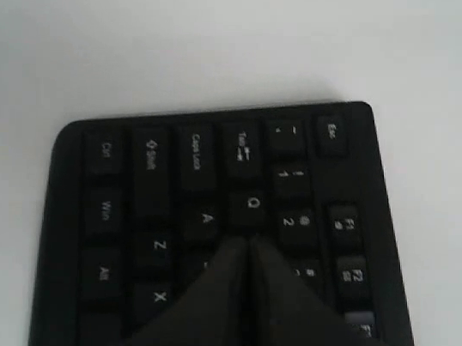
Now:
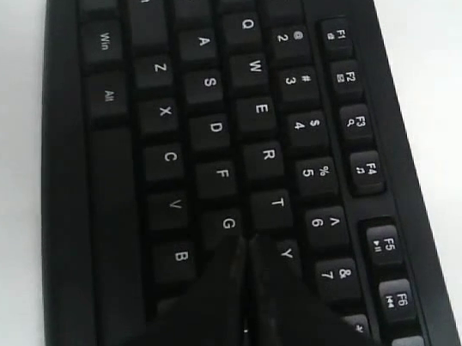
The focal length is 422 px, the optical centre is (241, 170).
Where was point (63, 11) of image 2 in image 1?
[67, 170]
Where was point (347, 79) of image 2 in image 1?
[353, 275]
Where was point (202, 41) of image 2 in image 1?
[205, 218]
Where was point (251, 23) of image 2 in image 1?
[257, 202]
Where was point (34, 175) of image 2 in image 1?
[21, 340]
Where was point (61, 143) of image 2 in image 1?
[50, 320]
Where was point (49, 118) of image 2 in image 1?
[41, 289]
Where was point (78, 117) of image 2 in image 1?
[70, 292]
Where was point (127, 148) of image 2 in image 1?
[116, 335]
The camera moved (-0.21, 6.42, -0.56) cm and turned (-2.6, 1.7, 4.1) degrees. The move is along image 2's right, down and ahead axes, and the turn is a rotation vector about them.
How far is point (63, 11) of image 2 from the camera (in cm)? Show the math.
Same point in image 1: (67, 170)
Lens distortion: small
Without the rotation = (67, 170) rotated by (2.6, -1.7, -4.1) degrees = (52, 164)
Shift in y = 164 - 11 = 153 px
Pixels from centre = 164 - 170 = -6 px
Depth = (focal length * move down - pixels from centre * move ahead) / shift = (422 * 6.42 - (-6) * (-0.56)) / 153 = (2709.24 - 3.36) / 153 = 2705.88 / 153 = 17.7 cm
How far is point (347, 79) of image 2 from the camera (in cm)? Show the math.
Same point in image 1: (353, 275)
Lens distortion: small
Without the rotation = (353, 275) rotated by (2.6, -1.7, -4.1) degrees = (345, 247)
Shift in y = 247 - 79 = 168 px
Pixels from centre = 247 - 170 = 77 px
Depth = (focal length * move down - pixels from centre * move ahead) / shift = (422 * 6.42 - 77 * (-0.56)) / 168 = (2709.24 - (-43.12)) / 168 = 2752.36 / 168 = 16.4 cm
